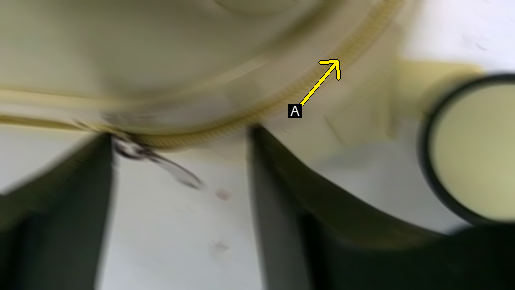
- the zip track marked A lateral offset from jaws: Right by 4 centimetres
